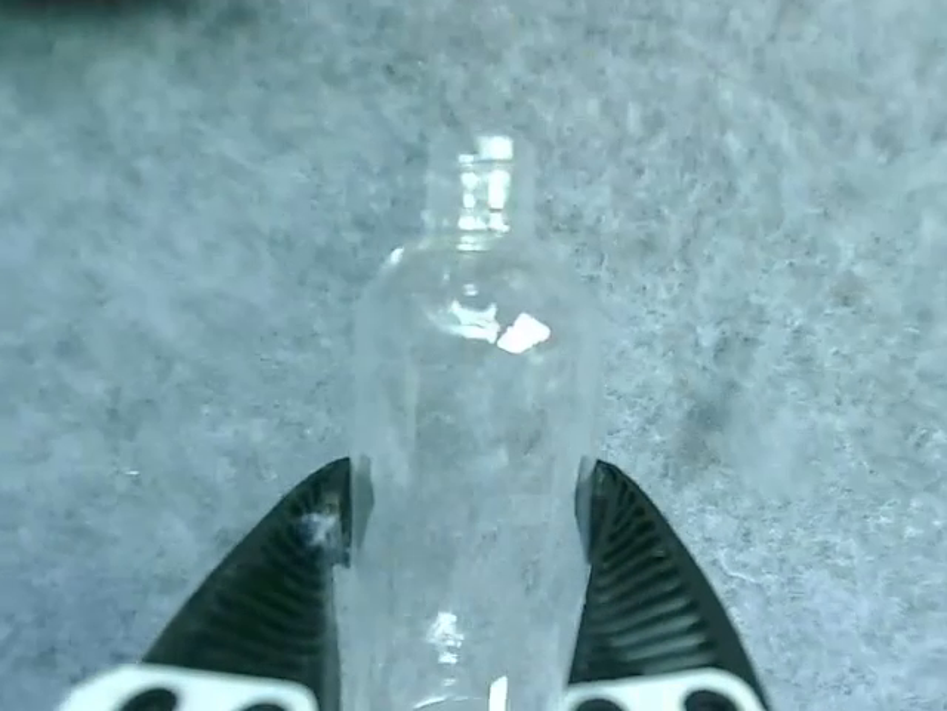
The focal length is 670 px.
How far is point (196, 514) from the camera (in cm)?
16.9
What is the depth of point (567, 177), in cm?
14.9
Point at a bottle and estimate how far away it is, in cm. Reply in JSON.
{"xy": [478, 348], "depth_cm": 14.7}
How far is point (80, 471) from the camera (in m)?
0.164
